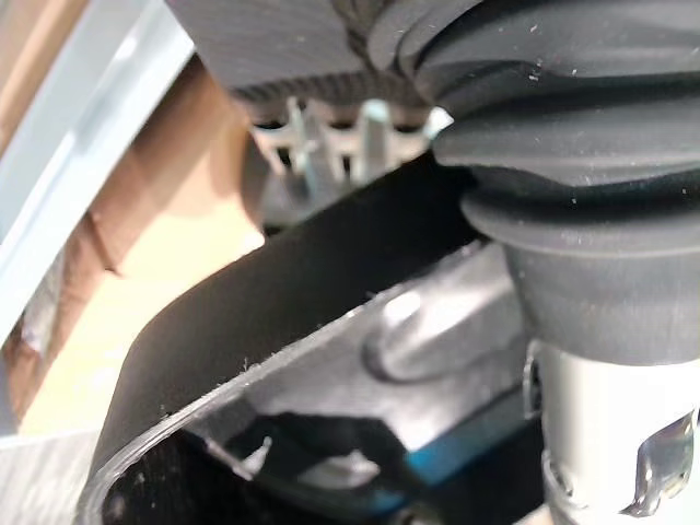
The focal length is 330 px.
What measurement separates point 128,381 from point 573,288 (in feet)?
0.398

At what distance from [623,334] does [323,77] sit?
0.300 ft

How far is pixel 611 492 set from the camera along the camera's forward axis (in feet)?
0.319

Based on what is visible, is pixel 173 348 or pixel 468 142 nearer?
pixel 468 142

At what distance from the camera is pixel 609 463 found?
88 mm

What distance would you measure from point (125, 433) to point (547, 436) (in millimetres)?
123

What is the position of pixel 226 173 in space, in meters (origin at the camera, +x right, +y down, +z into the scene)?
(-0.112, -0.083, 0.277)

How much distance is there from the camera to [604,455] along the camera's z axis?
3.41 inches

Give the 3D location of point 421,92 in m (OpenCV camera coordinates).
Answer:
(0.013, -0.039, 0.072)

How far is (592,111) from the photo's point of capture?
5.0 centimetres

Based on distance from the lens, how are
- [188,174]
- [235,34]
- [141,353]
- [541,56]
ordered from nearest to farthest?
[541,56]
[235,34]
[141,353]
[188,174]

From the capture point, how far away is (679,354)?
6.7cm

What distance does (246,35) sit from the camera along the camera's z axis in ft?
0.242

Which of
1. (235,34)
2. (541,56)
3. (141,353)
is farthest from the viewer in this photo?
(141,353)

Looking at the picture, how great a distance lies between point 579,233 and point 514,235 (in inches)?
0.44

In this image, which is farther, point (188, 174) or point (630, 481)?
point (188, 174)

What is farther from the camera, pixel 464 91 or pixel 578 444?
pixel 578 444

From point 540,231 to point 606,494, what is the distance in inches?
3.63

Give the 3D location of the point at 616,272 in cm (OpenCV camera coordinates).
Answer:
(4.9, 0.0, 6.3)

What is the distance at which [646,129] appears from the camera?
4.8cm

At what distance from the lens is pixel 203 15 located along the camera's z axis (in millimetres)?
71

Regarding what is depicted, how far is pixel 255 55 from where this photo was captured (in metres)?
0.079

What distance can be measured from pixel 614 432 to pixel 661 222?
5.7cm
